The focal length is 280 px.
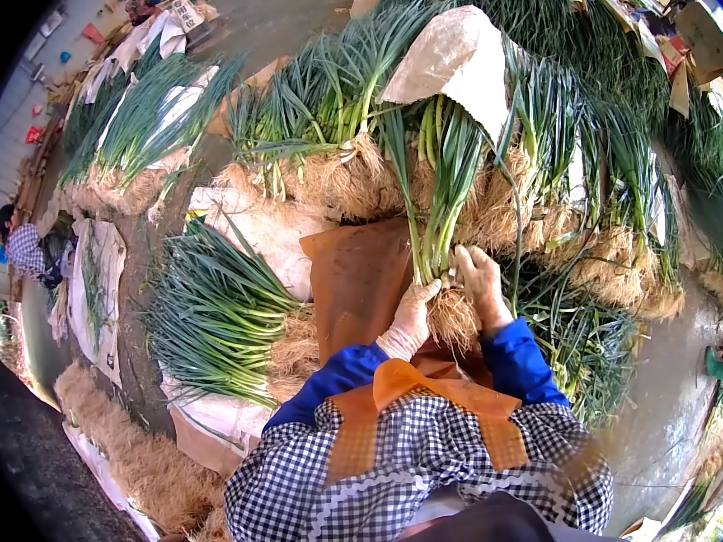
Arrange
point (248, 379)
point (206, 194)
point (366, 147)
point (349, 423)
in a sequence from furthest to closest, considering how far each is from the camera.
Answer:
point (206, 194) > point (248, 379) > point (366, 147) > point (349, 423)

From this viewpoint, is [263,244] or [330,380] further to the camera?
[263,244]

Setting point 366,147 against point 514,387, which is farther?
point 366,147

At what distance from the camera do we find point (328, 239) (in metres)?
0.595

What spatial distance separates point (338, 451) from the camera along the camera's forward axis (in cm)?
22.9

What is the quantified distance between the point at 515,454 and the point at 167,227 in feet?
4.960

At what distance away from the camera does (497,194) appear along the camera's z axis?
49.5 cm

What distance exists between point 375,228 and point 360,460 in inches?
17.28

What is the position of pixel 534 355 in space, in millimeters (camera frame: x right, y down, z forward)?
(287, 144, 385)

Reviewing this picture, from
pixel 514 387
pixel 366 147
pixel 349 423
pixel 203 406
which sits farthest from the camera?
pixel 203 406

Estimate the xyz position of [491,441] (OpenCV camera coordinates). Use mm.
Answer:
(132, 181, 227)

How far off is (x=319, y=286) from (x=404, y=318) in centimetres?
23.6

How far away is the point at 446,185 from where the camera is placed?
1.484 feet

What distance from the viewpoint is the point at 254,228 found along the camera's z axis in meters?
0.968

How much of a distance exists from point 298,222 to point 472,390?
0.754 meters

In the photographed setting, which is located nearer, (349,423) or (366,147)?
(349,423)

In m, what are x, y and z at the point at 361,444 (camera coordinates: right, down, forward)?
(-0.004, 0.172, 0.236)

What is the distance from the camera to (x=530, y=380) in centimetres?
36.1

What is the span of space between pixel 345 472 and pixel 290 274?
2.542ft

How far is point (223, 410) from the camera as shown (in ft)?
2.858

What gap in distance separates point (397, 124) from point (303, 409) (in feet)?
1.791

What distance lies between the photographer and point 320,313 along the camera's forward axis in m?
0.581

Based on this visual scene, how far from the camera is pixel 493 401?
11.63 inches
